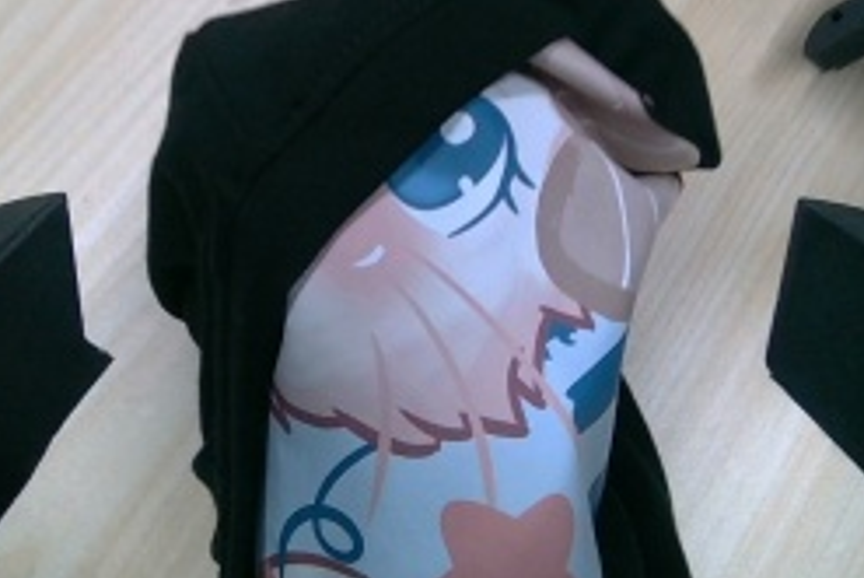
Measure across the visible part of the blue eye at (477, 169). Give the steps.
Physical size ≈ 1.8 cm
Opposite edges: (434, 212), (514, 133)
Size in pixels = √((514 - 434)² + (212 - 133)²) = 112 px
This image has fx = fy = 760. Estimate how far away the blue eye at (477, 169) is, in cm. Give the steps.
Depth = focal length × physical size / size in pixels = 760 × 1.8 / 112 = 12.2 cm
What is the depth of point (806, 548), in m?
0.174
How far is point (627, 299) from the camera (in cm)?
11.6
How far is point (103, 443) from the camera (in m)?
0.189
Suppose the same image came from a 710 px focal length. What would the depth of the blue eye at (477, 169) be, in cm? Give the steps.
Depth = focal length × physical size / size in pixels = 710 × 1.8 / 112 = 11.4 cm
